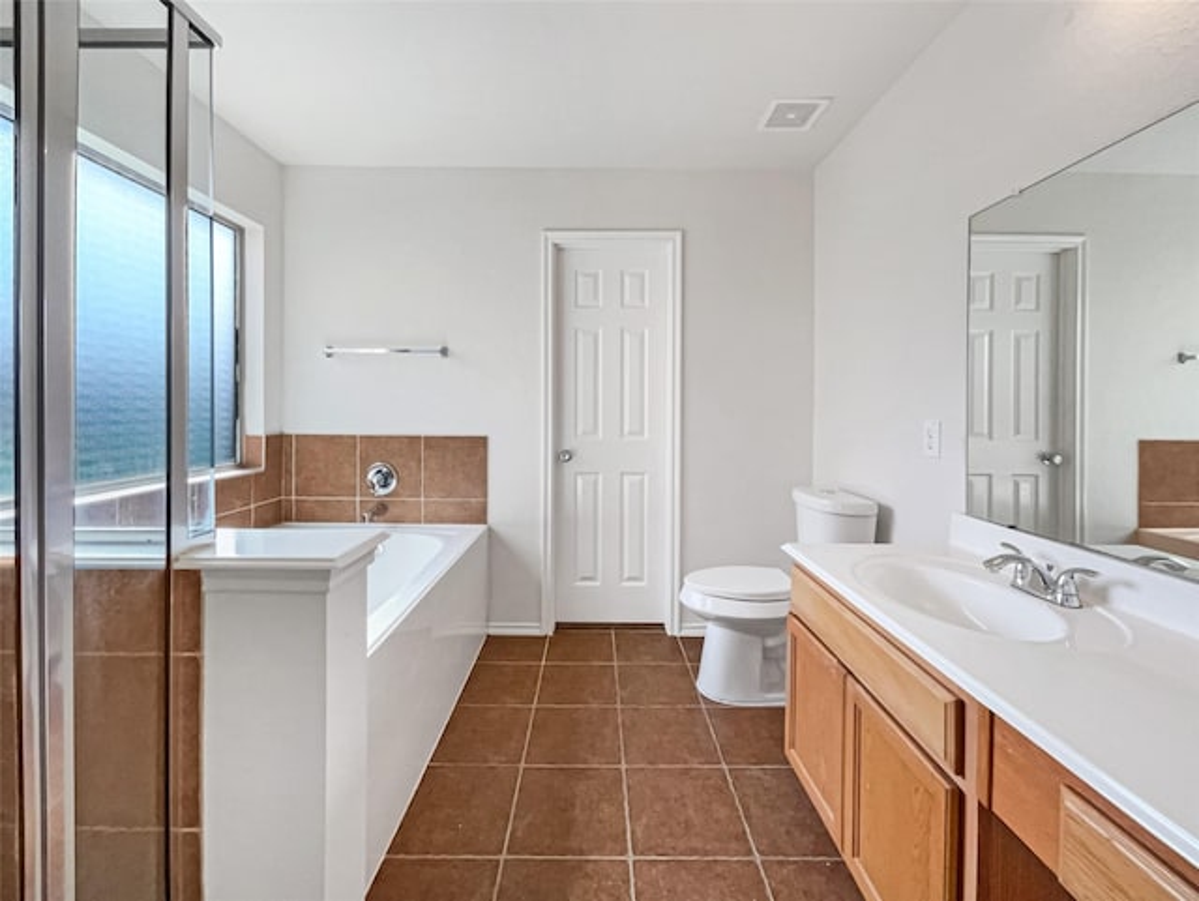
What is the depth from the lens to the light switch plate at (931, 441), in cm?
192.7
